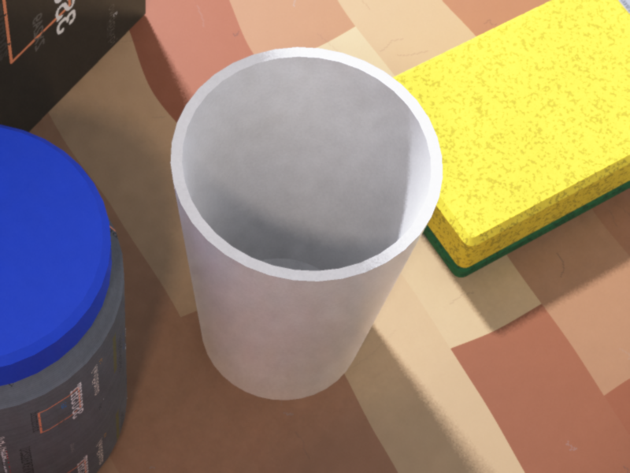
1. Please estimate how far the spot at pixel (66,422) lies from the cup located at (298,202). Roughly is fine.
around 110 mm
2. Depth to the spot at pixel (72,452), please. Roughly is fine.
around 478 mm
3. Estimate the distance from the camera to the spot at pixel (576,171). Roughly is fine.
around 552 mm
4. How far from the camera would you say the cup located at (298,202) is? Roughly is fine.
around 526 mm
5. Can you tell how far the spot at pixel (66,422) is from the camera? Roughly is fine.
around 458 mm
